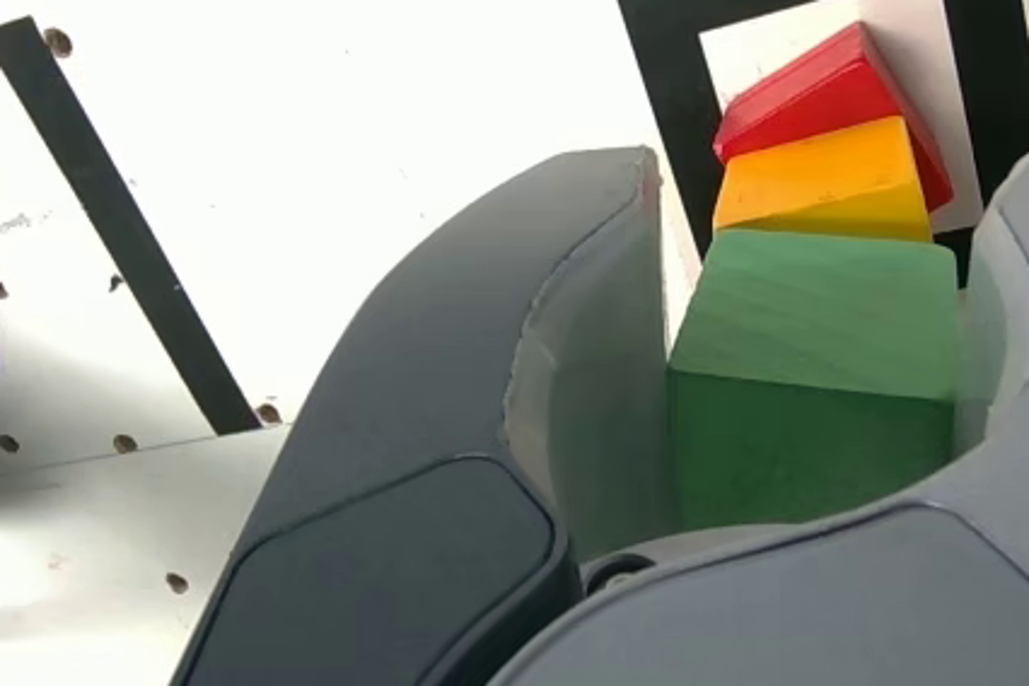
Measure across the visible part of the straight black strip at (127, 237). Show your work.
Real size ≈ 14.8 cm
Edge pixels: (6, 25), (237, 430)
Size in the image = √((237 − 6)² + (430 − 25)²) = 466 px
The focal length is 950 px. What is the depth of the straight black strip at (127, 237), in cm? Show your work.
Depth = focal length × real size / size in the image = 950 × 14.8 / 466 = 30.2 cm
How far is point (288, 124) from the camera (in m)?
0.28
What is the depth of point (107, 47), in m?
0.28
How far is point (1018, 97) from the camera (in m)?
0.24
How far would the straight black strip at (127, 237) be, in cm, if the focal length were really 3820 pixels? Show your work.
Depth = focal length × real size / size in the image = 3820 × 14.8 / 466 = 121.3 cm
